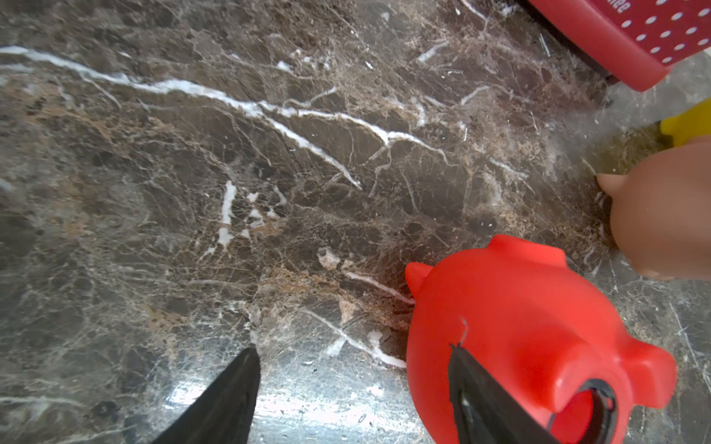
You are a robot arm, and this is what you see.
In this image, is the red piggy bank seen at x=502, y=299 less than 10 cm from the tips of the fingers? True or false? true
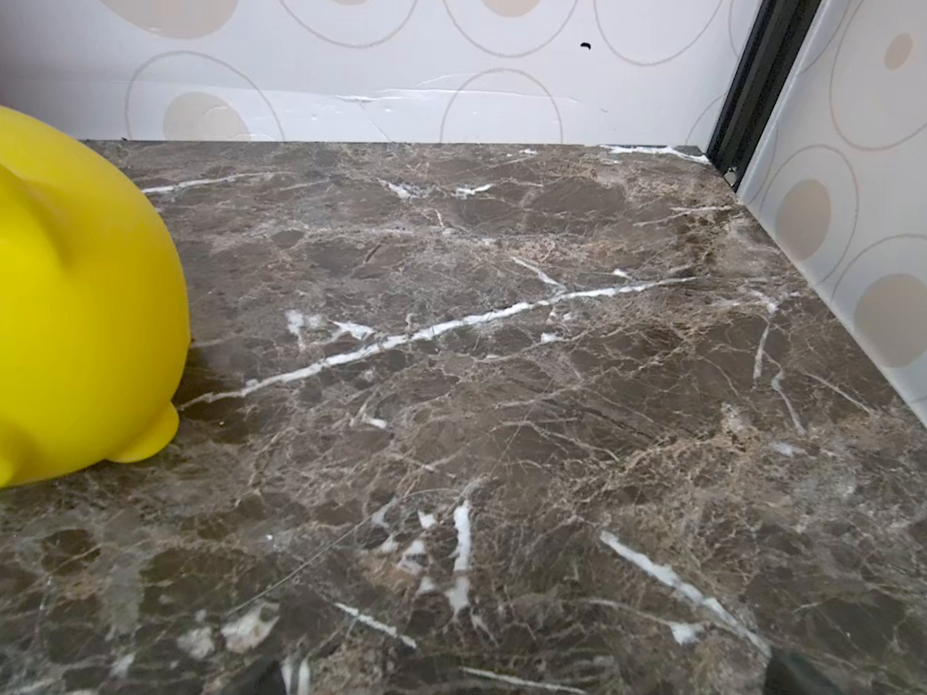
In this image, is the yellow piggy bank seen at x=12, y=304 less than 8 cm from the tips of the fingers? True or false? false
